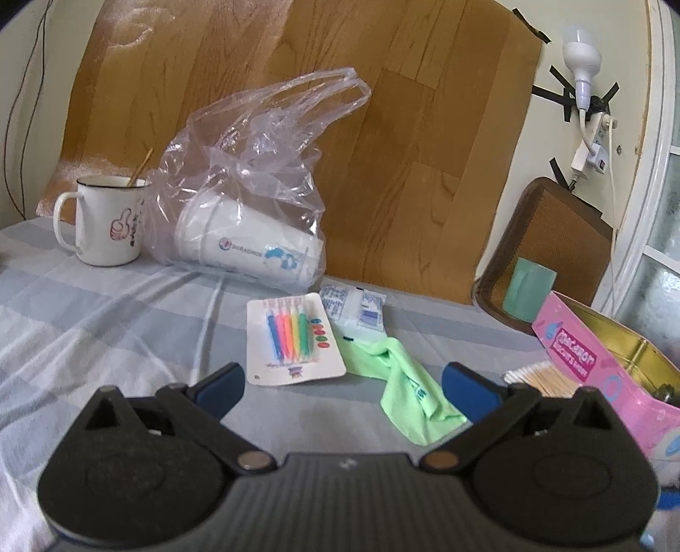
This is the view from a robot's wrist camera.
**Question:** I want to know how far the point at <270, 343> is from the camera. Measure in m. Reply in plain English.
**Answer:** Maybe 0.248 metres.

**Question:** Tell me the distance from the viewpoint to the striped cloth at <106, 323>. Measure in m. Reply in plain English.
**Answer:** Around 0.193 metres.

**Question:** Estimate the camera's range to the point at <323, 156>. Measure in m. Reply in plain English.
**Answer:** The camera is 0.429 metres from the point at <323, 156>.

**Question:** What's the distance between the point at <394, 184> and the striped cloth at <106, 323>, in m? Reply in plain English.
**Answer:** About 0.421 metres, straight-line.

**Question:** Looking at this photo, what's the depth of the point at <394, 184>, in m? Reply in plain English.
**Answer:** Estimated at 0.466 metres.

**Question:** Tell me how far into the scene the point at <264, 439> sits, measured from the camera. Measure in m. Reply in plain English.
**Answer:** The camera is 0.163 metres from the point at <264, 439>.

